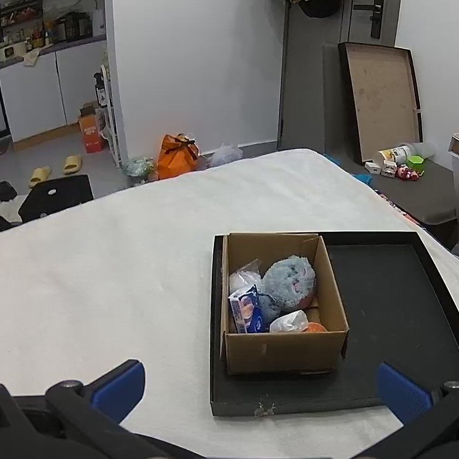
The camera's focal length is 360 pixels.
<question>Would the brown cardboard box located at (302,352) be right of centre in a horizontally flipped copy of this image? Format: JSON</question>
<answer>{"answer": "no"}</answer>
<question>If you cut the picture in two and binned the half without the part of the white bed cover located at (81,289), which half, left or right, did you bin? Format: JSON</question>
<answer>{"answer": "right"}</answer>
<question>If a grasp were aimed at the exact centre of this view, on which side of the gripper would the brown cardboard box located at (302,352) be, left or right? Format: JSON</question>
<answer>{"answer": "right"}</answer>
